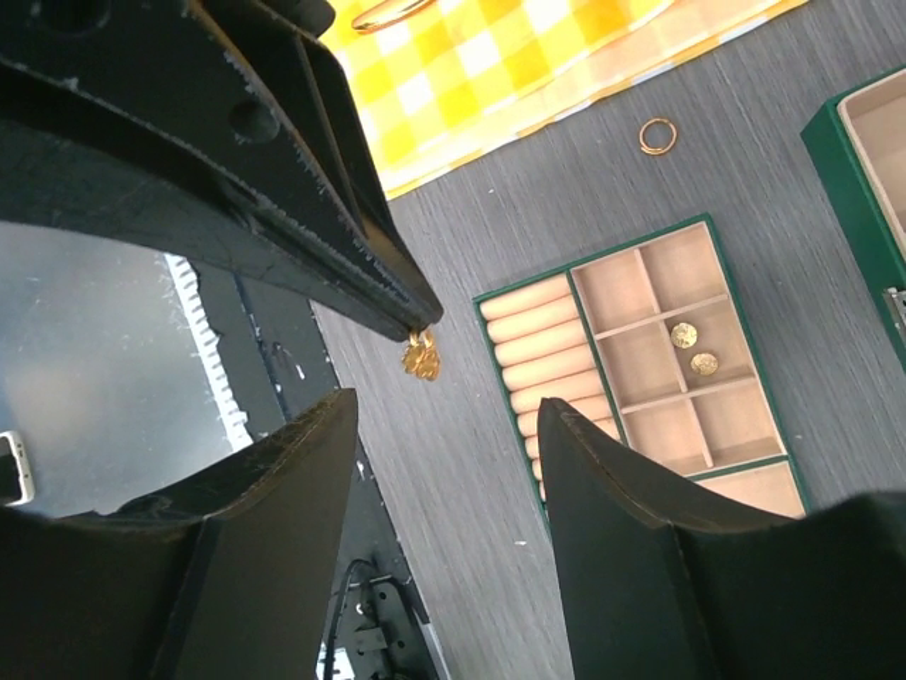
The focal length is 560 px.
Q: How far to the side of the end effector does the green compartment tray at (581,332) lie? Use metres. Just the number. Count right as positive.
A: 0.082
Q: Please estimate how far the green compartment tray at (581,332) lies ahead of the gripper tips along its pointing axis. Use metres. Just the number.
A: 0.149
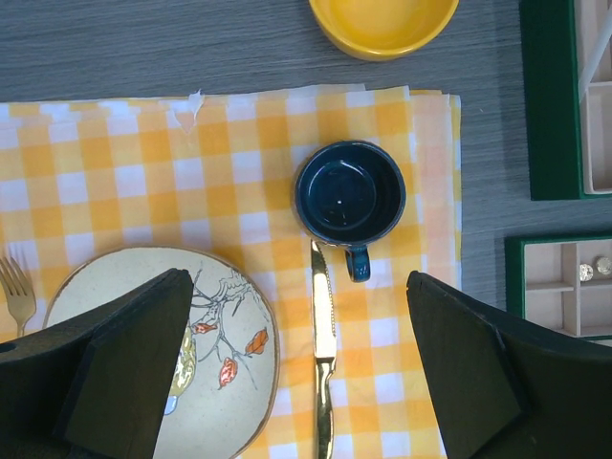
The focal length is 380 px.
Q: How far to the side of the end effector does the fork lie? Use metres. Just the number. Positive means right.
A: -0.247
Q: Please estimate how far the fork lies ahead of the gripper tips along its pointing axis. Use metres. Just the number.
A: 0.090
